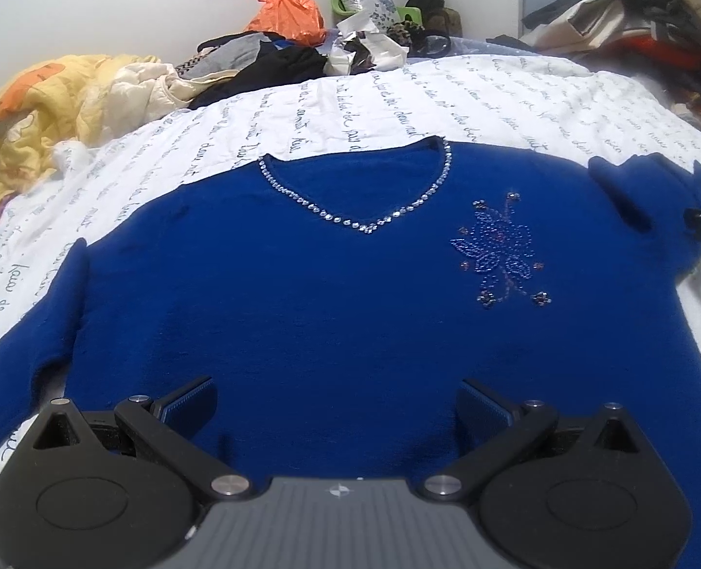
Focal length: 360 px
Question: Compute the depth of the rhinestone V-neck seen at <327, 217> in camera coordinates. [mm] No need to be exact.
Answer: 262

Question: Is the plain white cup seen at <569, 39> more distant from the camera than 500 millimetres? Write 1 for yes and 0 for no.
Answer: Not in frame

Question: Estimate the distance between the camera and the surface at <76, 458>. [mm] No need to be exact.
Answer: 53

